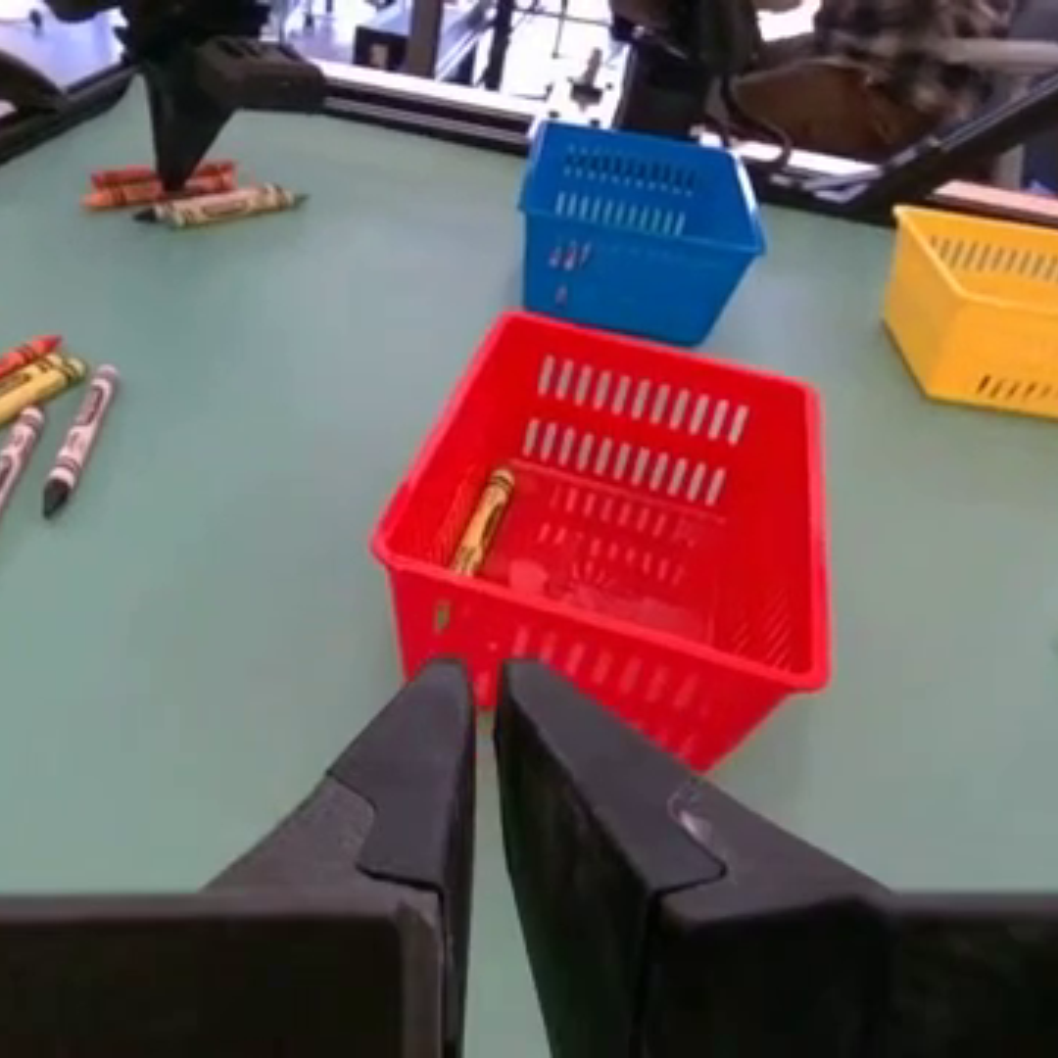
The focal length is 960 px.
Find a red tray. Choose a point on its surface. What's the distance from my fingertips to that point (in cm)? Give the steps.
Where the fingertips would meet: at (483, 704), depth ≈ 11.0 cm
Red tray: at (624, 636), depth ≈ 23.1 cm
Ahead = object depth − fingertip depth = 23.1 − 11.0 = 12.1 cm
Right of the fingertips ≈ 4.6 cm
Down from the fingertips ≈ 0.5 cm
Total distance = √(ahead² + right² + down²) = √(12.1² + 4.6² + 0.5²) = 13.0 cm
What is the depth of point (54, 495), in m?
0.326
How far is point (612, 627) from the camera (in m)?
0.232
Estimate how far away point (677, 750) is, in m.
0.260
